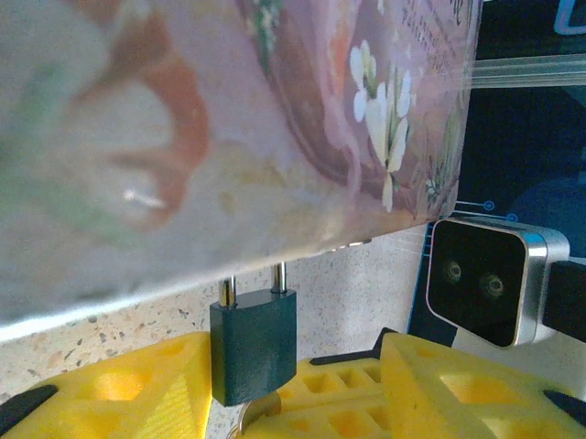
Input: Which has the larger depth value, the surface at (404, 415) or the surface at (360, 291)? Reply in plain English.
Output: Farther: the surface at (360, 291)
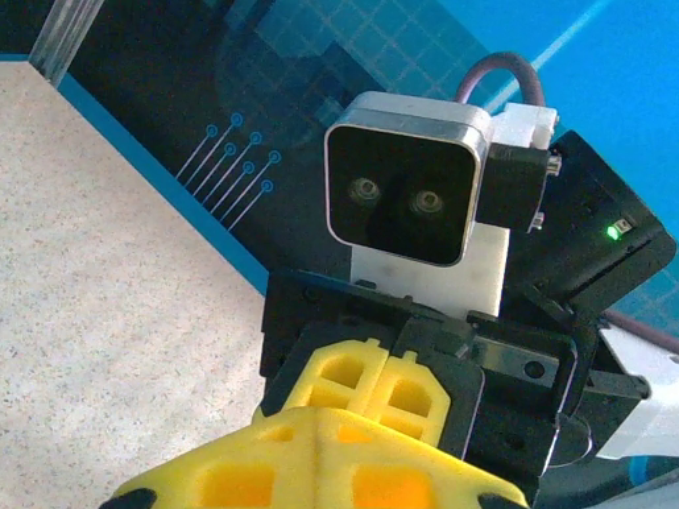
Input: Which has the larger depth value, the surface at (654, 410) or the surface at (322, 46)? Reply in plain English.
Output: Farther: the surface at (322, 46)
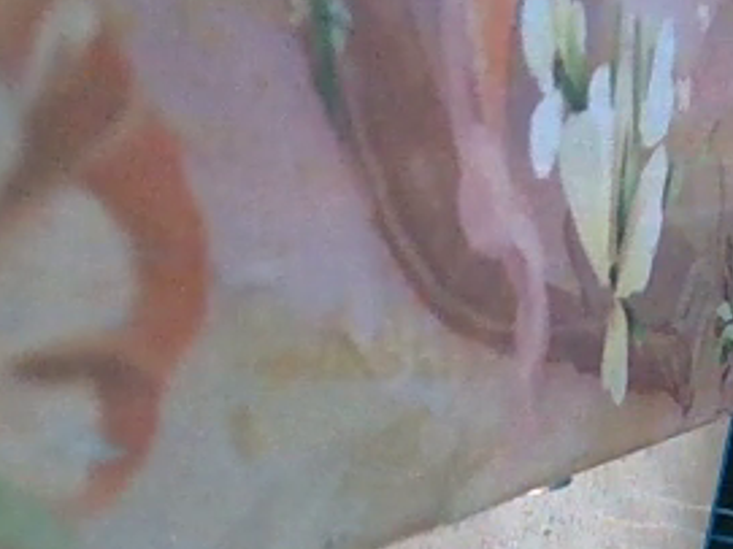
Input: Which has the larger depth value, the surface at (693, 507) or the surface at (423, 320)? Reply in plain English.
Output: Farther: the surface at (693, 507)
